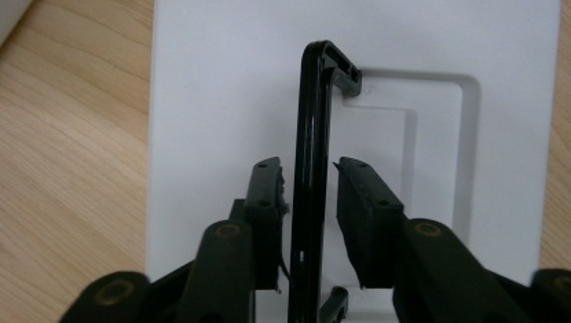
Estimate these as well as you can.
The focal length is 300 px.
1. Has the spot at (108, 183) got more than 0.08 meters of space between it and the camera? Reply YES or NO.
YES
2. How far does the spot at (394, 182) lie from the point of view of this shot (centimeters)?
13.9 centimeters
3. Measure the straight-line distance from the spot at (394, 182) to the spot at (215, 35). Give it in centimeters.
10.5 centimeters
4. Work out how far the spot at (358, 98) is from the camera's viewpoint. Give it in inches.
5.5 inches
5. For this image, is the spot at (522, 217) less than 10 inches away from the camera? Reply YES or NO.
YES
